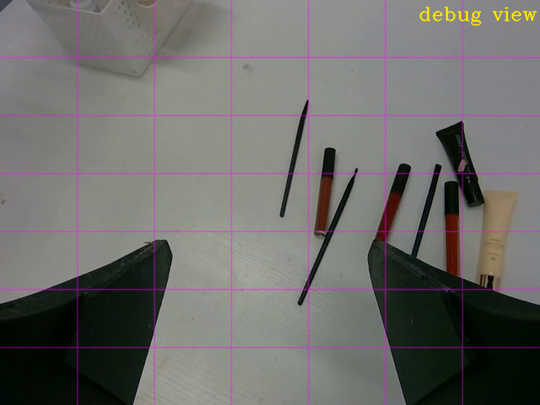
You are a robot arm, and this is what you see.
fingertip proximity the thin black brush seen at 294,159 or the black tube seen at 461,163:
the thin black brush
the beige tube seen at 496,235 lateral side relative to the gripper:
right
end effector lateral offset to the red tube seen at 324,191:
right 2.4 inches
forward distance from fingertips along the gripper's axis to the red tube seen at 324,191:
6.2 inches
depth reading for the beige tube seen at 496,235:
12.3 inches
